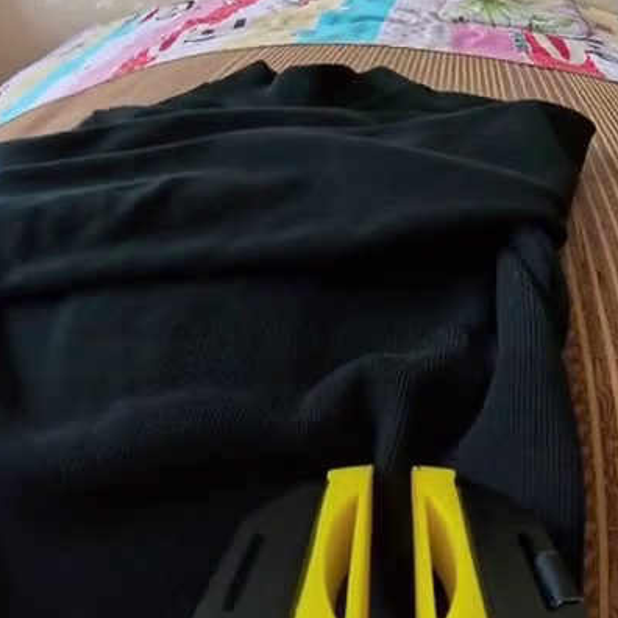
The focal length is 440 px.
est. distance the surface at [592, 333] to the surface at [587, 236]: 9 cm
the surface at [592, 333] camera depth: 21 cm
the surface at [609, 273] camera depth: 24 cm
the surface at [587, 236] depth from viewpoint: 27 cm
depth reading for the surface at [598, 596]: 11 cm
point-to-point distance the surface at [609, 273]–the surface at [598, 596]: 20 cm
